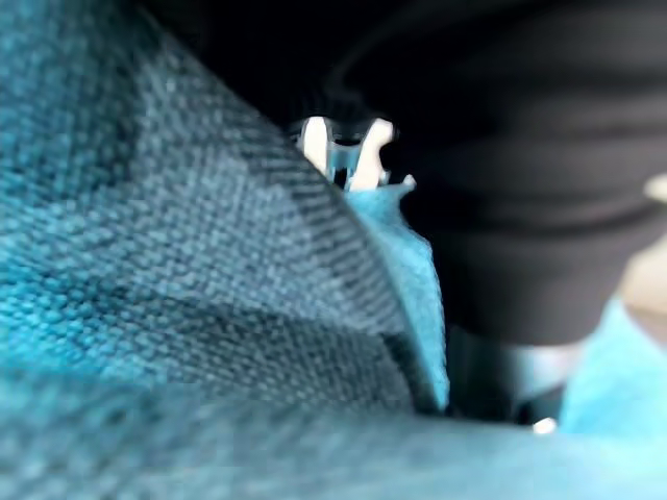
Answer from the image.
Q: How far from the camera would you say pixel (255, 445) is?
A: 5 cm
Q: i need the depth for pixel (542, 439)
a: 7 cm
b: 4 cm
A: a
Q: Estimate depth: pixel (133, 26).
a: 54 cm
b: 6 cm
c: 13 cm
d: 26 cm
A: b
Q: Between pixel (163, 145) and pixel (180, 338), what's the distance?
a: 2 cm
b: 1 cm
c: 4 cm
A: c
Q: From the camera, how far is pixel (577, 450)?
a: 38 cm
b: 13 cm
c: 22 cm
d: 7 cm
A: d
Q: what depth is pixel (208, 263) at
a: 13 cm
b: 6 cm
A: b
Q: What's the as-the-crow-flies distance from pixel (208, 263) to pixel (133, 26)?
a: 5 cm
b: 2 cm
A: a
